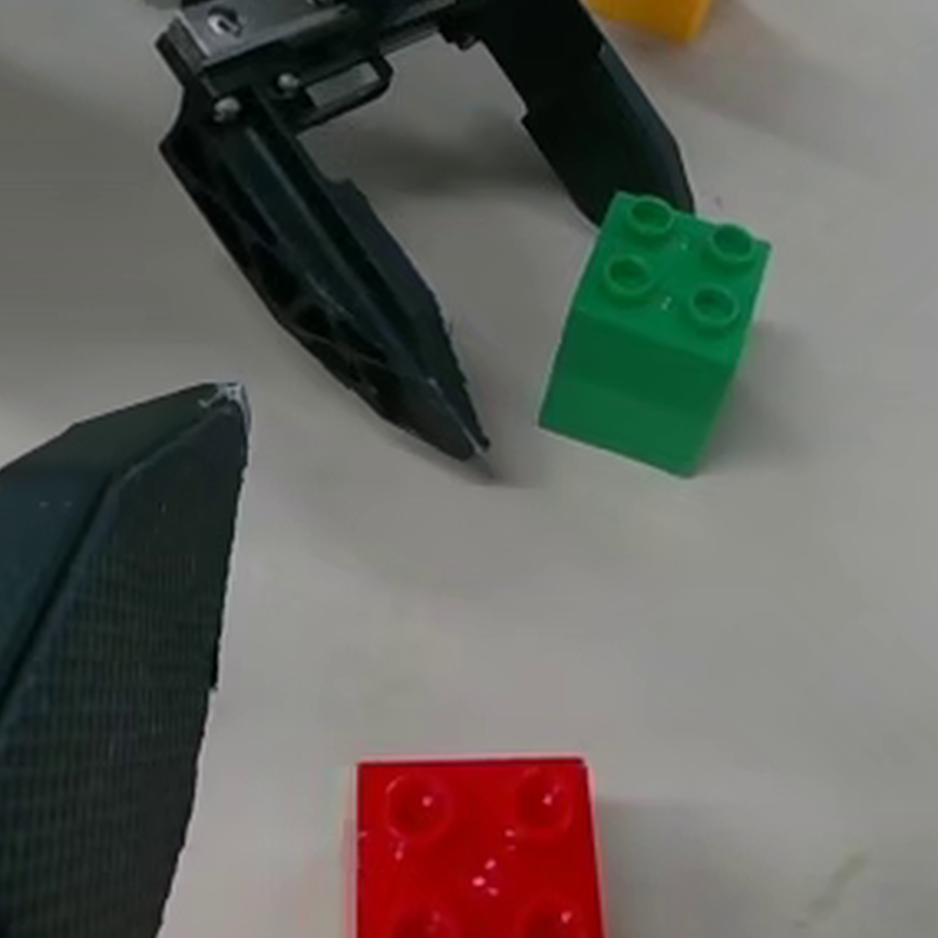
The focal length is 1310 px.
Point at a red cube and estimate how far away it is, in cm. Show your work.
Position in the image: (480, 909)
Edges: (351, 914), (606, 914)
Apparent size = 606 - 351 = 255 px
Actual size ≈ 2.7 cm
Depth = focal length × actual size / apparent size = 1310 × 2.7 / 255 = 13.9 cm
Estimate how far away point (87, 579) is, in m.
0.069
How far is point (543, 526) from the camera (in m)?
0.212
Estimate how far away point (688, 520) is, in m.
0.217
